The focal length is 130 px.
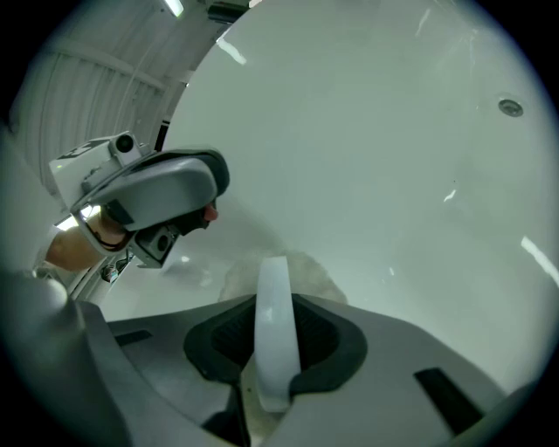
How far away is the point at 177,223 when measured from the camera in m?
0.138

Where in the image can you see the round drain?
(511, 106)

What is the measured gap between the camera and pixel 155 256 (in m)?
0.117

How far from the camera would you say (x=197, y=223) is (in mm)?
146

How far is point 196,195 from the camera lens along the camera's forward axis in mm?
77

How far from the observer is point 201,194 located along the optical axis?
79 mm

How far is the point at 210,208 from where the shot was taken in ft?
0.454

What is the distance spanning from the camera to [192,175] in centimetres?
7.0

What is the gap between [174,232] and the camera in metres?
0.145
